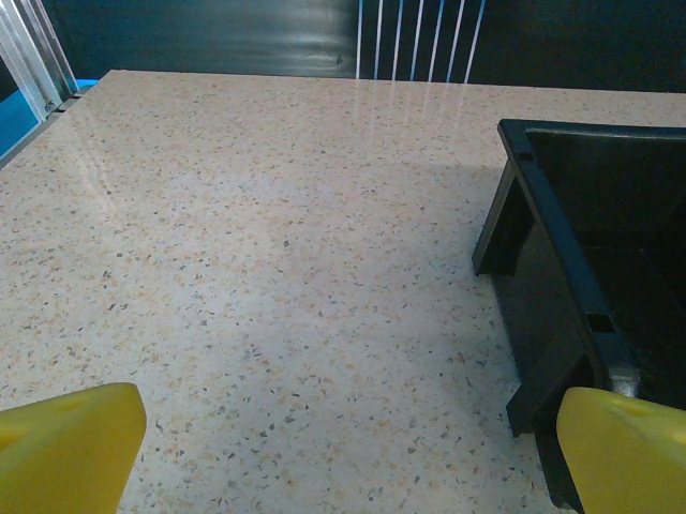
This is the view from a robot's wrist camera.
Can you tell me whether point <406, 150> or point <612, 145> is closer to the camera? Return JSON. -> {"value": "point <612, 145>"}
For this image, determine the depth of point <213, 271>. Use centimetres. Return JSON. -> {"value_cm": 24.0}
How far back is point <579, 97> relative to point <642, 149>, as seen by the camera in centimetres? Return JSON. -> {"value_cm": 20.1}
Distance to point <483, 316> exceeds distance to point <185, 479> by how much in centimetres? Return JSON. -> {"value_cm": 5.8}
what's the real distance point <185, 479> to point <612, 145>
Use centimetres. Return JSON. -> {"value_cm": 24.7}
